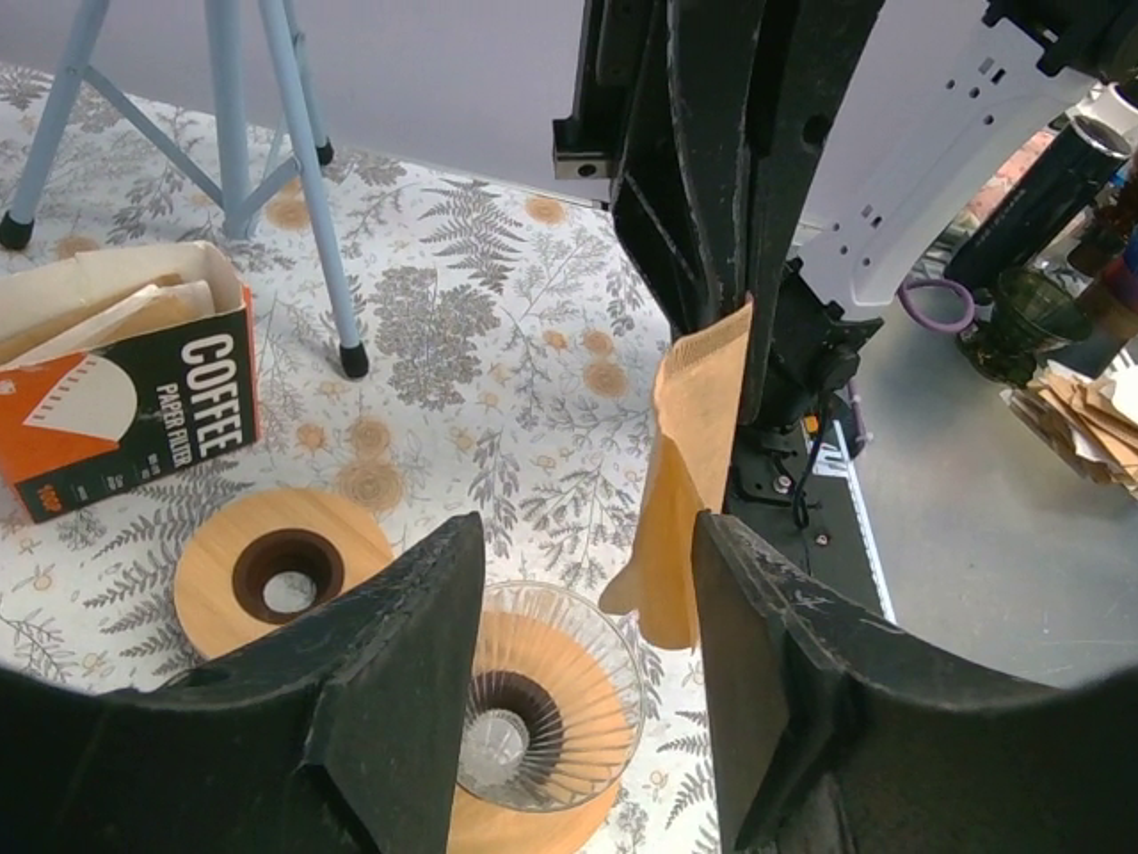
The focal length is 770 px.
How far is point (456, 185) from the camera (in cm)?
74.0
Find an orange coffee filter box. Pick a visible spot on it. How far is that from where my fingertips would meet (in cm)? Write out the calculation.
Where the fingertips would meet: at (589, 531), depth ≈ 14.9 cm
Orange coffee filter box: at (91, 417), depth ≈ 40.5 cm
Forward = object depth − fingertip depth = 40.5 − 14.9 = 25.6 cm
Right of the fingertips ≈ -27.0 cm
Down from the fingertips ≈ -2.8 cm
Total distance = √(forward² + right² + down²) = √(25.6² + (-27.0)² + (-2.8)²) = 37.3 cm
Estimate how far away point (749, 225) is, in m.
0.197
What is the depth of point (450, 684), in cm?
11.3
